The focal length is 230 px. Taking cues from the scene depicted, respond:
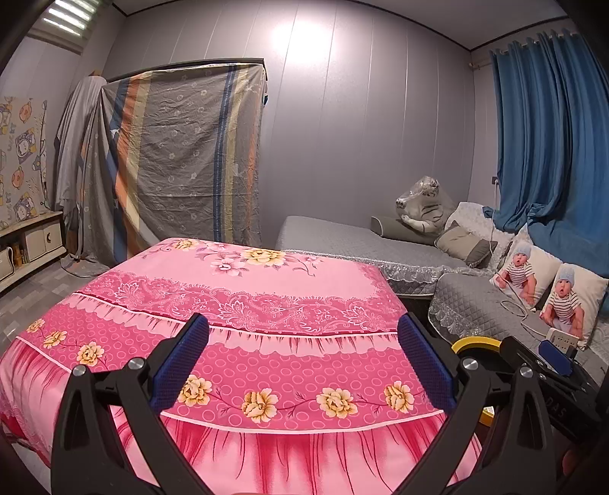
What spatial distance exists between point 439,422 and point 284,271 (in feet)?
1.614

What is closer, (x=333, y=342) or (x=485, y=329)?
(x=333, y=342)

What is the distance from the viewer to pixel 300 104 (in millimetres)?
1803

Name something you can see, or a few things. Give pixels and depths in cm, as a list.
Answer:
- pink flowered cloth [243,300]: 44.4 cm

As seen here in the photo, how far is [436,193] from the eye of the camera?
182.2cm

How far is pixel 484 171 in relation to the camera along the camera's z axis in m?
1.876

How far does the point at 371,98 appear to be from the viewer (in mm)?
1816

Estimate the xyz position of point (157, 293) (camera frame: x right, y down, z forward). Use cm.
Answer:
(-29.9, 9.4, 40.1)

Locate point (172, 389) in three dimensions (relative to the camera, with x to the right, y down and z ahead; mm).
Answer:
(-49, 52, 64)

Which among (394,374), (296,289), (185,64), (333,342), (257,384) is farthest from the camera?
(185,64)

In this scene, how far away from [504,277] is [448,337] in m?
0.544

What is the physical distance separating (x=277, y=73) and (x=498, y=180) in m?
2.245

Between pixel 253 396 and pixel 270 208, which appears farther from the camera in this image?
pixel 270 208

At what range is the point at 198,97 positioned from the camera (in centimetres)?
124.7

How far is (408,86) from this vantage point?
178.5 cm

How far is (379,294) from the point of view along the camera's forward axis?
1.733ft

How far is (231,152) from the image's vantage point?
1.396 metres

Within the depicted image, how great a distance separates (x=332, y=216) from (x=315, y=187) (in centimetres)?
31.0
